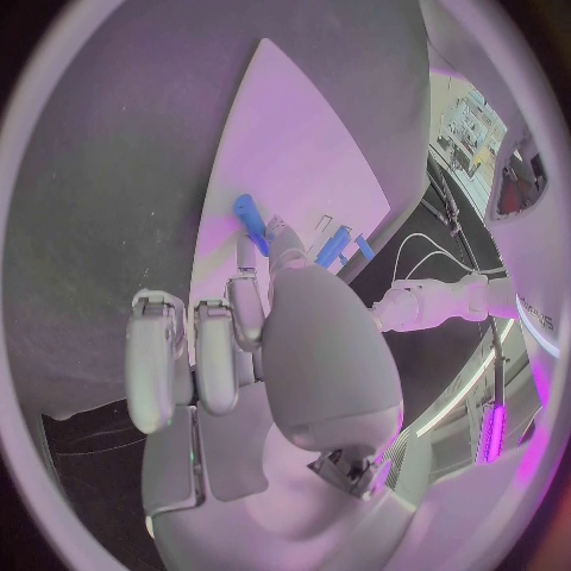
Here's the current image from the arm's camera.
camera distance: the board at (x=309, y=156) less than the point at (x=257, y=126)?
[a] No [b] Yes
a
